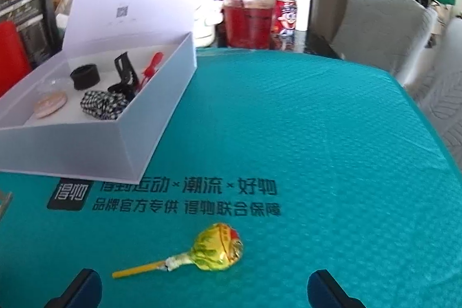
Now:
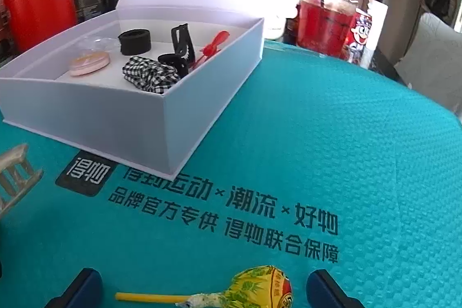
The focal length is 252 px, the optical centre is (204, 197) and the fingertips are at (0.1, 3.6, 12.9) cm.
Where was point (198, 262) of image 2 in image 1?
[168, 236]
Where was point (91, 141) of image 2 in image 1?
[67, 169]
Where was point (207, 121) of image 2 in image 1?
[158, 131]
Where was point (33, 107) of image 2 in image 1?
[11, 153]
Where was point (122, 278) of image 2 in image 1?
[114, 262]
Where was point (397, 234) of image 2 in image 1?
[334, 183]
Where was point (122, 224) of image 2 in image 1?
[106, 224]
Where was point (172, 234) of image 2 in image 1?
[145, 221]
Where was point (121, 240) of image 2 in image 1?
[108, 235]
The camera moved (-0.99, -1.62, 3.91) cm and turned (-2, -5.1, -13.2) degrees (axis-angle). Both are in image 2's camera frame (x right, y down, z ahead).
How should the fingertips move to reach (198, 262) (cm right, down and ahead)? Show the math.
Same point in image 1: (168, 236)
Lens distortion: small
With the camera's turn undone = (168, 236) rotated by (2, 5.1, 13.2) degrees = (184, 220)
Shift in y = 220 − 262 = -42 px
Pixels from centre = 220 − 197 = 23 px
Depth = (focal length × move down − pixels from centre × move ahead) ÷ shift = (252 × (-1.62) − 23 × 3.91) ÷ (-42) = (-408.24 − 89.93) ÷ (-42) = -498.17 ÷ (-42) = 11.9 cm
Right of the camera = (x − centre x) × depth ÷ focal length = (198 − 204) × 11.9 ÷ 252 = -0.3 cm
Down from the camera = (y − centre y) × depth ÷ focal length = (262 − 197) × 11.9 ÷ 252 = 3.1 cm
From the fingertips = (right, down, depth) − fingertips = (-0.3, 3.1, 11.9) − (0.1, 3.6, 12.9) = (-0.4, -0.5, -1.0) cm
Would closing now pinch that exact spot? yes
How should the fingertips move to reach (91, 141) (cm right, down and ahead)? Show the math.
Same point in image 1: (67, 169)
Lens distortion: too large to triangulate
Depth ≈ 15.8 cm
Right of the camera ≈ -7.8 cm
Down from the camera ≈ -3.9 cm
From the fingertips = (right, down, depth) − fingertips = (-7.8, -3.9, 15.8) − (0.1, 3.6, 12.9) = (-7.9, -7.5, 2.9) cm
Would closing now pinch that exact spot? no
